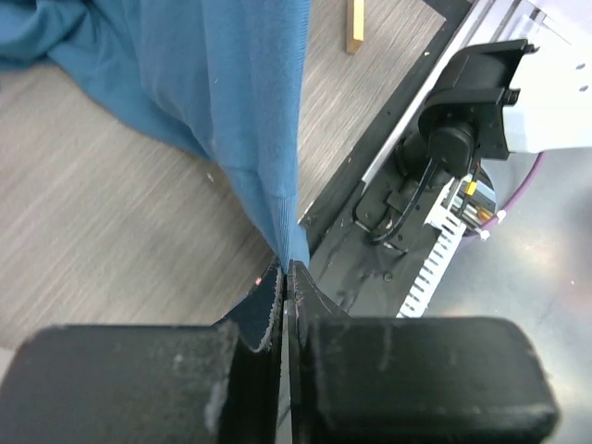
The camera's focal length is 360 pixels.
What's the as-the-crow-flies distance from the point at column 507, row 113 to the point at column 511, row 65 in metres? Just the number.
0.044
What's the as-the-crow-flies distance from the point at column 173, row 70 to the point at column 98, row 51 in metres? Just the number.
0.120
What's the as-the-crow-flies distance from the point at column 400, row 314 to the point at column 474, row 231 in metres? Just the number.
0.129
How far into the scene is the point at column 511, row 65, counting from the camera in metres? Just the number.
0.262
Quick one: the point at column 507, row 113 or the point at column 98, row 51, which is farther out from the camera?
point at column 98, row 51
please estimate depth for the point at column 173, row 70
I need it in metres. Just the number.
0.288
